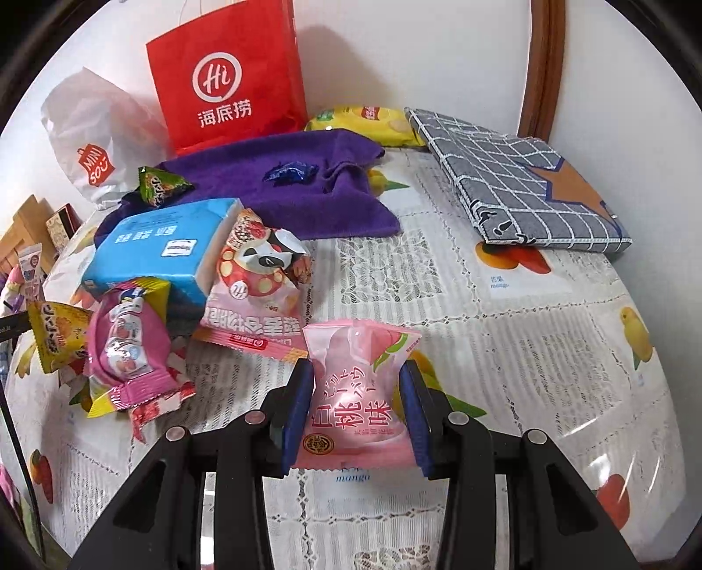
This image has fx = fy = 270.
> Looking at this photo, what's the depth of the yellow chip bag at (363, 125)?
0.350 m
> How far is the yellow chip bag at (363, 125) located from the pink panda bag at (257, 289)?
0.333 m
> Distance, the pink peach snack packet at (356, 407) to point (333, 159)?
0.297 m
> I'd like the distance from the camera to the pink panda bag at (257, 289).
0.151 m
